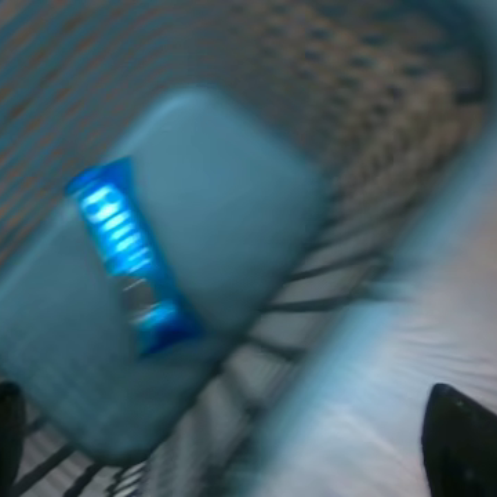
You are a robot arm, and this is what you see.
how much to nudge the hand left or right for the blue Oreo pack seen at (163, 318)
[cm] left: 5.3 centimeters
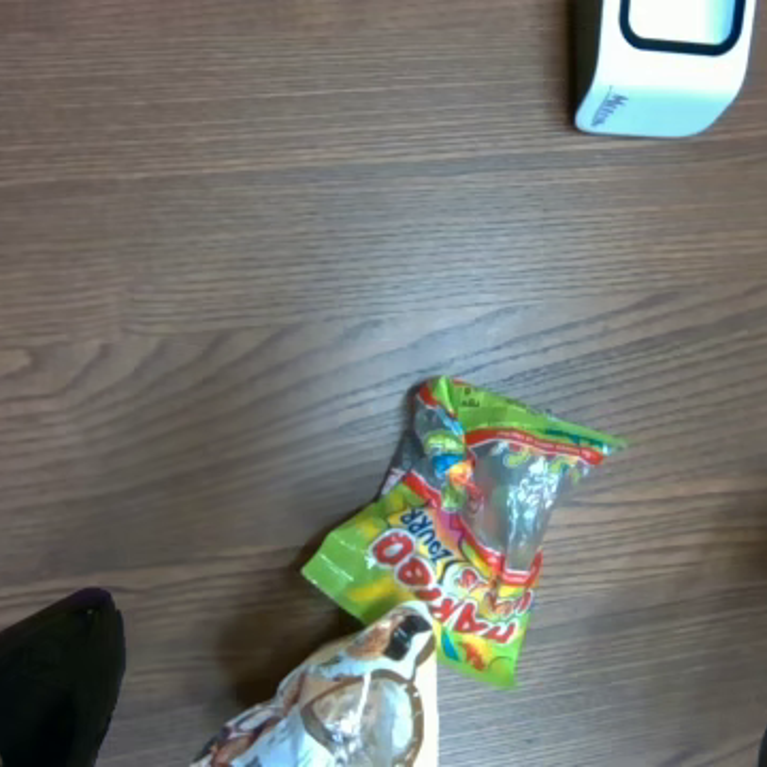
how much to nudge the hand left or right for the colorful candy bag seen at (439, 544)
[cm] left: 2.1 centimeters
